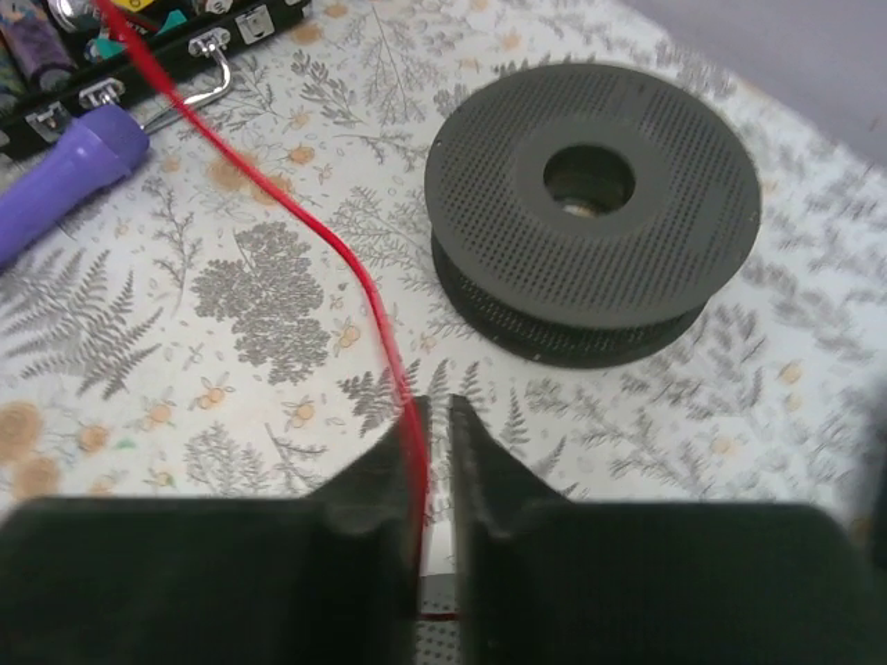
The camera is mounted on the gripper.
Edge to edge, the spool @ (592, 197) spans 19.0 cm.
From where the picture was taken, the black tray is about 41.9 cm away.
